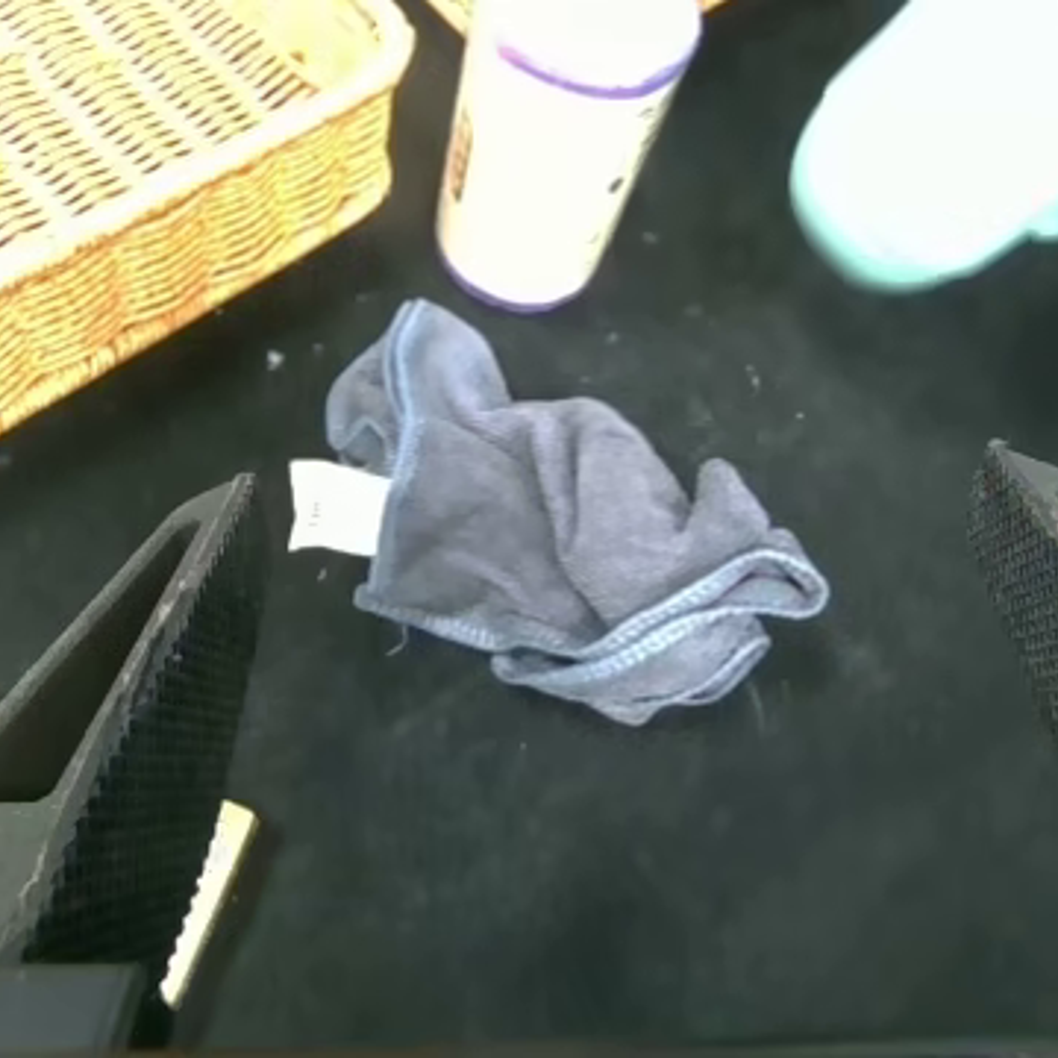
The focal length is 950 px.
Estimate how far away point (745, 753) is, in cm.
30.4
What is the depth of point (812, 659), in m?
0.323
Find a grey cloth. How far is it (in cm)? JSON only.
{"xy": [598, 574], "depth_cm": 26.8}
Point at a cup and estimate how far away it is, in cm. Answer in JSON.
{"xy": [1003, 127], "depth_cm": 25.6}
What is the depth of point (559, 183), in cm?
29.7
